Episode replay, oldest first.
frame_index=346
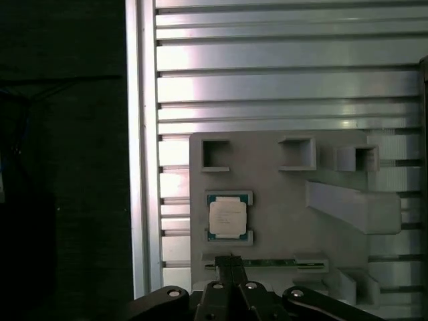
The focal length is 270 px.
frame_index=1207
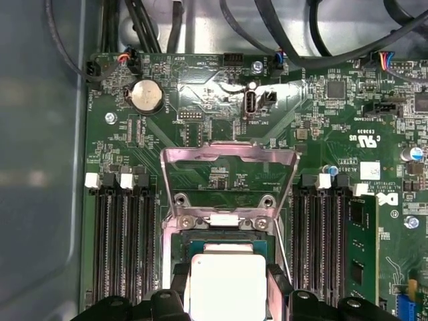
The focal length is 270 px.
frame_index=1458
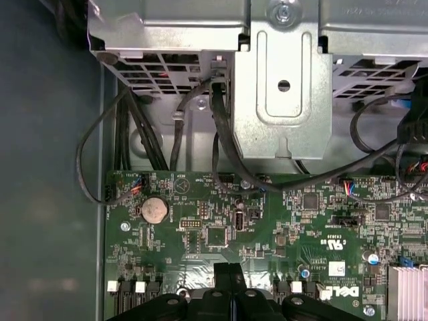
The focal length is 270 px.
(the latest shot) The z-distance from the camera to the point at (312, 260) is 20.9 cm.
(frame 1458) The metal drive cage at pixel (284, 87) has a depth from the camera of 13.1 cm.
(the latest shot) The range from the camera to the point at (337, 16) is 12.9 cm.
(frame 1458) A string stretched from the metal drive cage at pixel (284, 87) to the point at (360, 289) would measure 17.9 cm.
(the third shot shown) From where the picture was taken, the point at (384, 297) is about 20.9 cm away.
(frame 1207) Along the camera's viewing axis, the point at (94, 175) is 15.2 cm out.
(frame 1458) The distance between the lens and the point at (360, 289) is 20.9 cm.
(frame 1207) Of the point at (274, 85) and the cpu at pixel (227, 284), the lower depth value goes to the cpu at pixel (227, 284).
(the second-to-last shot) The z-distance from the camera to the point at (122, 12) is 19.1 cm.
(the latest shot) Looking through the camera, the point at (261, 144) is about 12.9 cm away.
